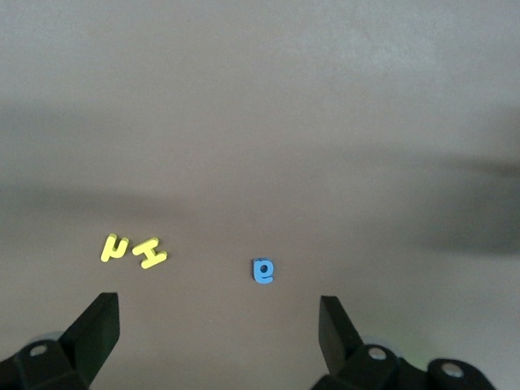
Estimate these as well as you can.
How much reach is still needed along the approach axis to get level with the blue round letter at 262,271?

Around 25.3 cm forward.

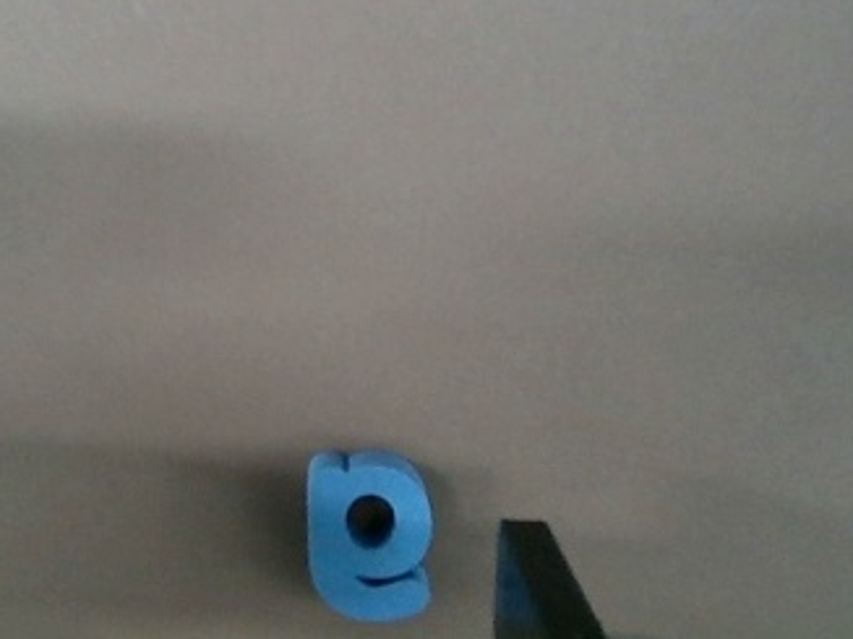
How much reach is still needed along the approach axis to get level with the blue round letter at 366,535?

Around 3.1 cm forward.

